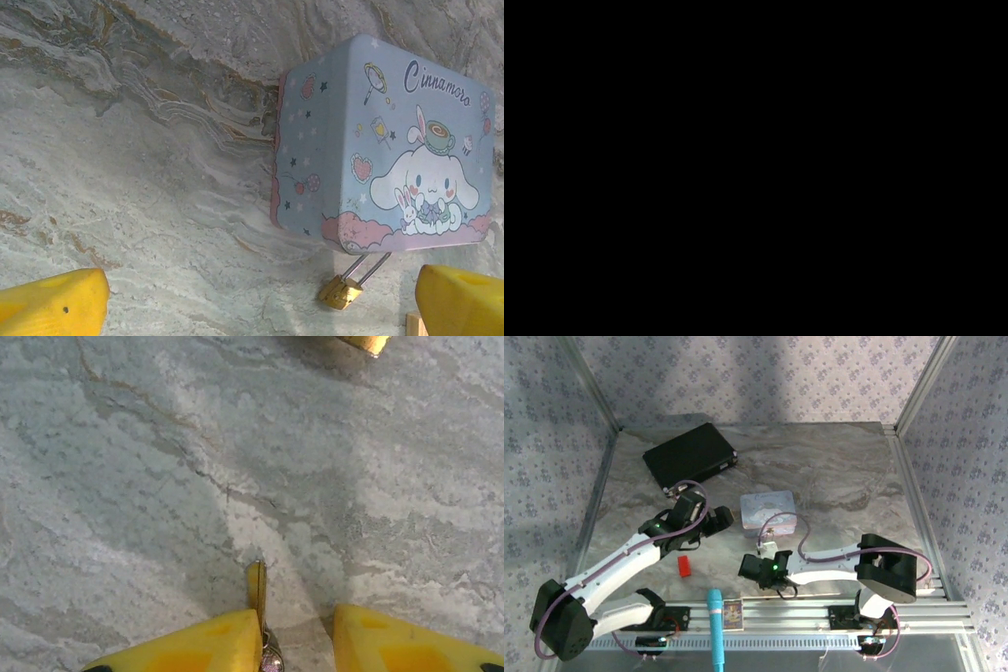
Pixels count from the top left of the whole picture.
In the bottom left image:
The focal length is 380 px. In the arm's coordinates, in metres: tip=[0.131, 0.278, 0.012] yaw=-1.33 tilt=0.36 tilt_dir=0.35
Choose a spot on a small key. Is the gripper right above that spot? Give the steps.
Small key: pixel (257, 585)
Spot straight below the gripper: (297, 625)
Gap right in the image ≈ -0.010 m
Gap up in the image ≈ 0.011 m
Image right, in the arm's axes = (cos(yaw), sin(yaw)) = (cos(-1.33), sin(-1.33)) = (0.238, -0.971)
Image up, in the arm's axes = (-sin(yaw), cos(yaw)) = (0.971, 0.238)
Move = gap right · image right + gap up · image up = -0.010 · (0.238, -0.971) + 0.011 · (0.971, 0.238) = (0.008, 0.012) m
Target = tip + move = (0.131, 0.278) + (0.008, 0.012) = (0.139, 0.290) m
Length of the move = √(0.008² + 0.012²) = 0.014 m
Lined up (within 0.02 m)? 0.014 < 0.02, so yes
